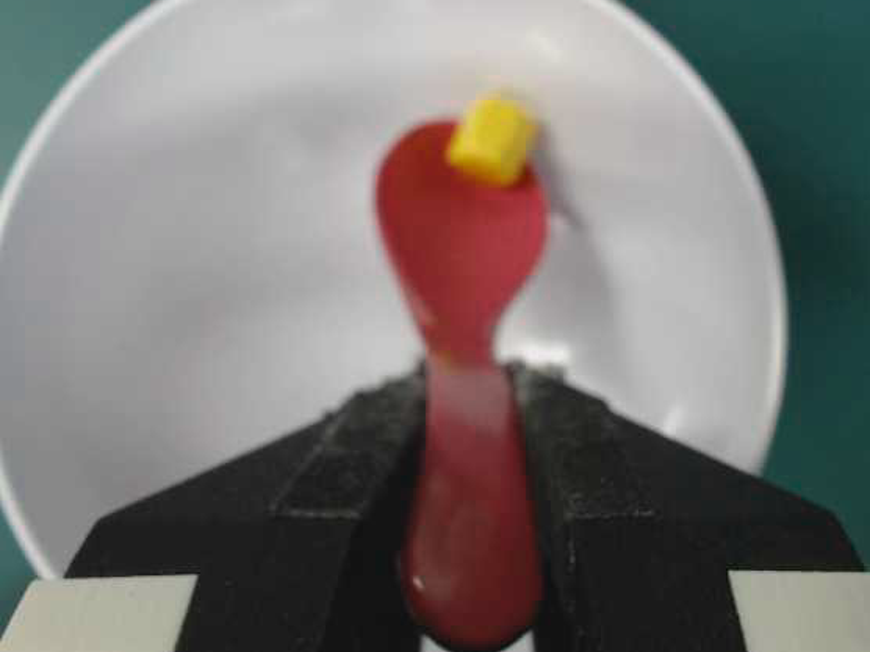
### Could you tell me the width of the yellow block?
approx. 0.6 in

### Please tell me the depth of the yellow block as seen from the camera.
approx. 8.2 in

